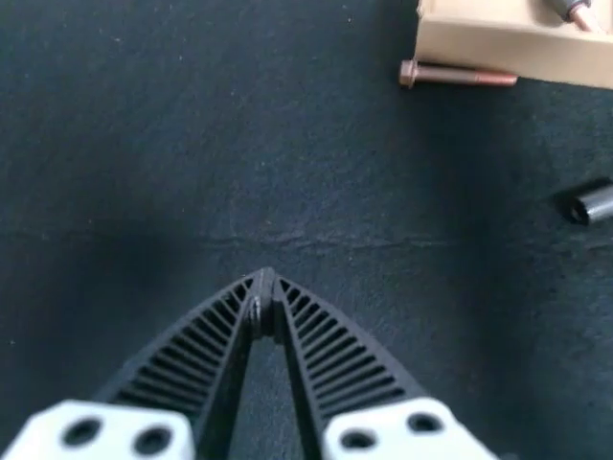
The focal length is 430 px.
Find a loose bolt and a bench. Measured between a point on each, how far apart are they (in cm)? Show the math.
Loose bolt: at (458, 74), depth ≈ 28.3 cm
Bench: at (192, 144), depth ≈ 28.6 cm
Gap in the image plane ≈ 17.8 cm
Depth gap = 28.6 - 28.3 = 0.3 cm
Total distance = √(gap in the image plane² + depth gap²) = √(17.8² + 0.3²) = 17.8 cm
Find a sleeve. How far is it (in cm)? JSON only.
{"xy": [588, 203], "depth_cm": 25.1}
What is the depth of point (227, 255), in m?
0.26
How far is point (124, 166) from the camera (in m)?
0.28
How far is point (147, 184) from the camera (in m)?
0.28
